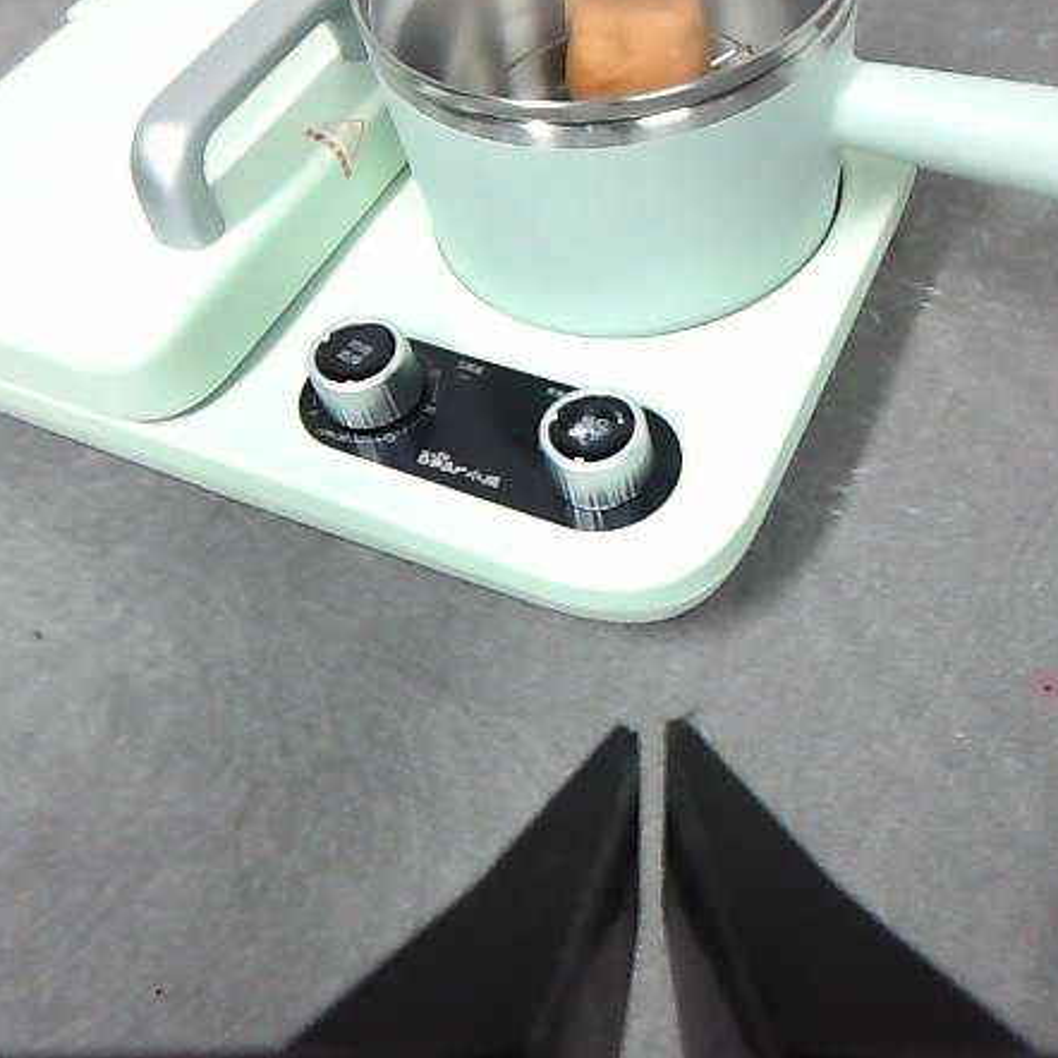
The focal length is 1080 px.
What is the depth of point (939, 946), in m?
0.304
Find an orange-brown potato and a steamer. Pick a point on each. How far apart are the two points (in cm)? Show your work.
Orange-brown potato: pixel (637, 27), depth ≈ 33.5 cm
Steamer: pixel (616, 195), depth ≈ 32.0 cm
Difference in the image plane ≈ 5.6 cm
Depth difference = 33.5 − 32.0 = 1.5 cm
Total distance = √(difference in the image plane² + depth difference²) = √(5.6² + 1.5²) = 5.8 cm
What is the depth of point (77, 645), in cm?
38.6
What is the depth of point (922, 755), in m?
0.335
